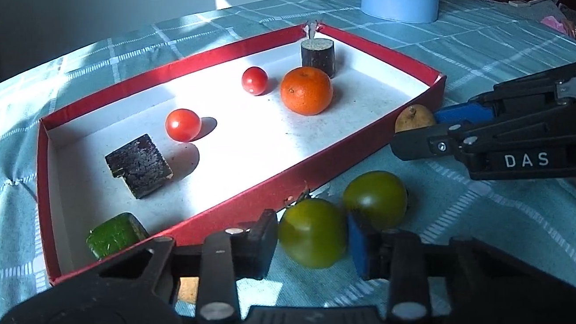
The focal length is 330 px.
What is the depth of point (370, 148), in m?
0.220
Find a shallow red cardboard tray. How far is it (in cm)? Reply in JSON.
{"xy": [262, 153], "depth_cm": 23.3}
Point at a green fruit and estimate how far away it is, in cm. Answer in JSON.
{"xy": [378, 193], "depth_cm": 15.3}
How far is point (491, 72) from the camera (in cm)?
35.7
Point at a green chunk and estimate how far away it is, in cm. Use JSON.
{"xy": [123, 231], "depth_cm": 13.6}
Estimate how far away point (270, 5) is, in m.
0.613
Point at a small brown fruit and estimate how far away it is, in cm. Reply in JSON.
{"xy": [414, 117], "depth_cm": 20.4}
